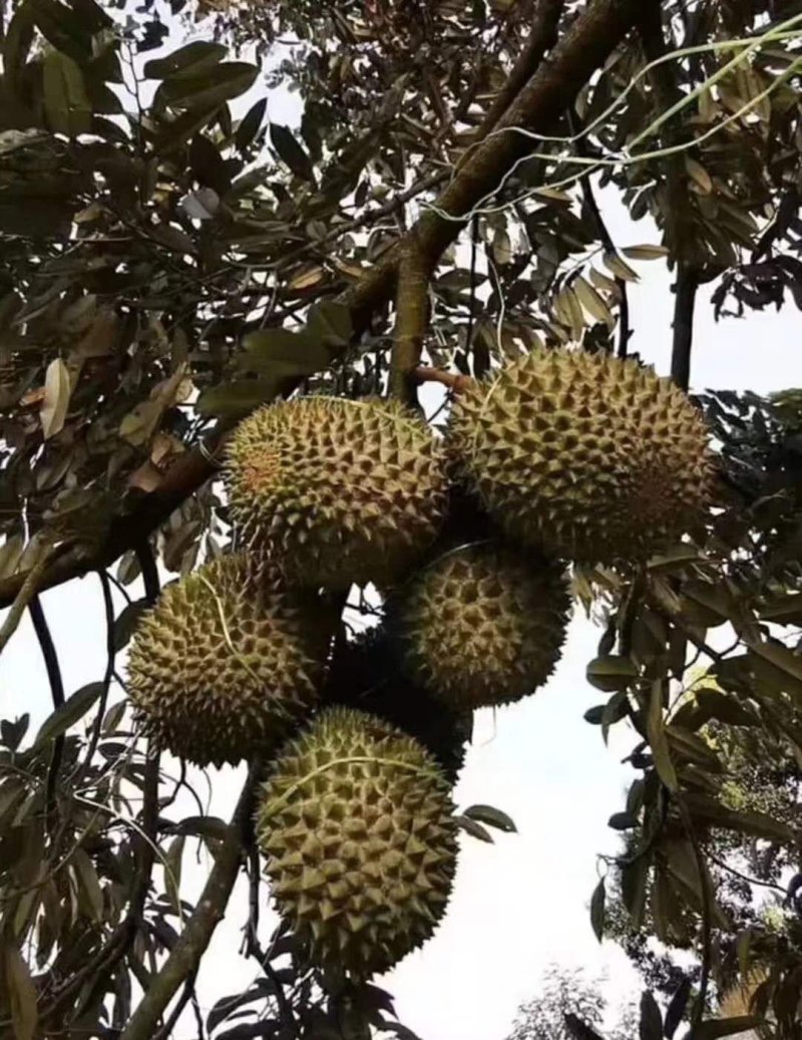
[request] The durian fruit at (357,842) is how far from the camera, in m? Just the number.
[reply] 1.76
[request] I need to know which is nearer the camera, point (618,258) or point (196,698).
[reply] point (196,698)
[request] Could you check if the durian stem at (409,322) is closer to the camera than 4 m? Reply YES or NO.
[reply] YES
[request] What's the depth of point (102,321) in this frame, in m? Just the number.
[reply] 2.06
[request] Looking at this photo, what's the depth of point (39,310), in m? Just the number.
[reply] 2.04
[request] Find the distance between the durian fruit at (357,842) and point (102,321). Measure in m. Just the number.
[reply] 0.64
